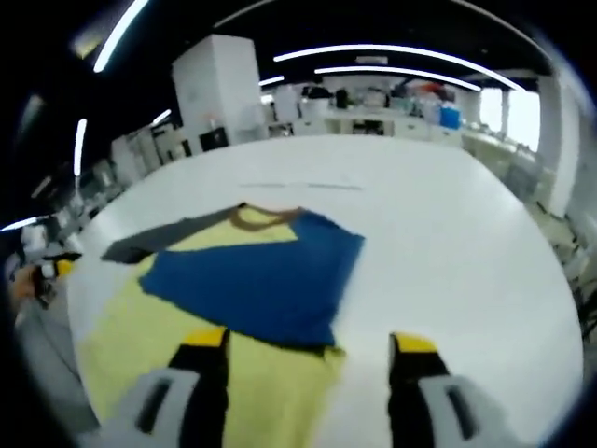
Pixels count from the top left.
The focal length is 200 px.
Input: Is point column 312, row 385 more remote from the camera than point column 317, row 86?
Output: no
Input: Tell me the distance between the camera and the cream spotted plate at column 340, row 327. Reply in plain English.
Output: I can't spot any cream spotted plate.
